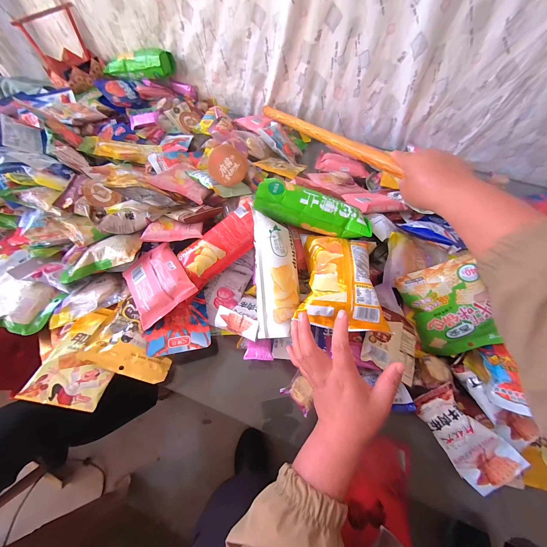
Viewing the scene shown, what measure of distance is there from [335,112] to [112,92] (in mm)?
662

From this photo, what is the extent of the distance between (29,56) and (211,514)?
1.418 meters

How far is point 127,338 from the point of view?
0.398 m

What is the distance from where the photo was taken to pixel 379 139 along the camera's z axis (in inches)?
28.56

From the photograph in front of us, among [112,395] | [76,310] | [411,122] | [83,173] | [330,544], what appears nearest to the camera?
[330,544]

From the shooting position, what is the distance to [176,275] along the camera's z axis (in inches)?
15.86

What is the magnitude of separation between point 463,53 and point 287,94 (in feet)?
1.371

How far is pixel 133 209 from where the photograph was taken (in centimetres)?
44.9

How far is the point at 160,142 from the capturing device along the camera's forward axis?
72.2 centimetres

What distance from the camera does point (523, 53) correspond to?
49.1 cm

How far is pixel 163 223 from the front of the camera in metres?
0.466

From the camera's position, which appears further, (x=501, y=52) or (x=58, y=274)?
(x=501, y=52)

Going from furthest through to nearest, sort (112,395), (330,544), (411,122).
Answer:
(411,122) > (112,395) > (330,544)

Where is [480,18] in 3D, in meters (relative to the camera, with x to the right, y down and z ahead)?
(0.408, -0.504, 0.473)

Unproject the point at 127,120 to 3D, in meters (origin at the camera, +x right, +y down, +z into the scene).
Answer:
(-0.451, -0.473, 0.743)

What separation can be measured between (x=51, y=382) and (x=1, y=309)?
0.188 meters

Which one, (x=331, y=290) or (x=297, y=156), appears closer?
(x=331, y=290)

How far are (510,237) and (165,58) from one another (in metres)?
0.942

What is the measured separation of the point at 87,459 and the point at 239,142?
3.260 ft

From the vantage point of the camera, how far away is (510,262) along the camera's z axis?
0.245m

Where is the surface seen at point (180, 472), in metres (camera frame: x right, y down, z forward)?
(-0.286, 0.616, 0.741)

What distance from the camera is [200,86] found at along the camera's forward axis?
0.772 m

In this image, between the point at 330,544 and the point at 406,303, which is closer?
the point at 330,544
